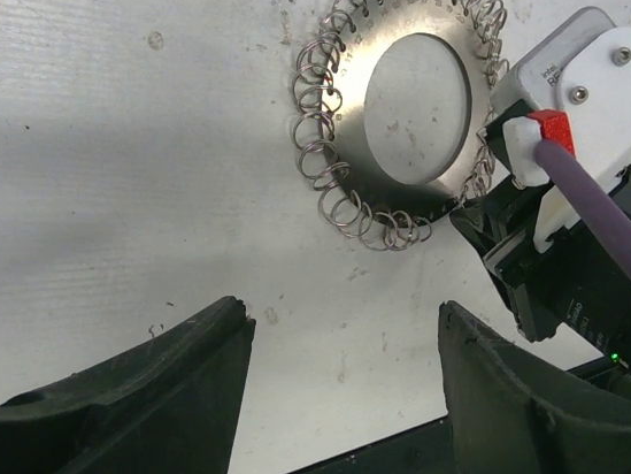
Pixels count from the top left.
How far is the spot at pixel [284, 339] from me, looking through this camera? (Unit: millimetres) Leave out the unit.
284
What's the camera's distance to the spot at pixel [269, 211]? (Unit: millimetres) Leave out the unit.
260
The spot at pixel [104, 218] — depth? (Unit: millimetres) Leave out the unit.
219
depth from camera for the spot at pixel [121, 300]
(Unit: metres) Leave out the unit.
0.231
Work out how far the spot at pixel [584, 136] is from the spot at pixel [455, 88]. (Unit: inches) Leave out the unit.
6.6
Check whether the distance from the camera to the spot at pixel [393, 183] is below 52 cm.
yes
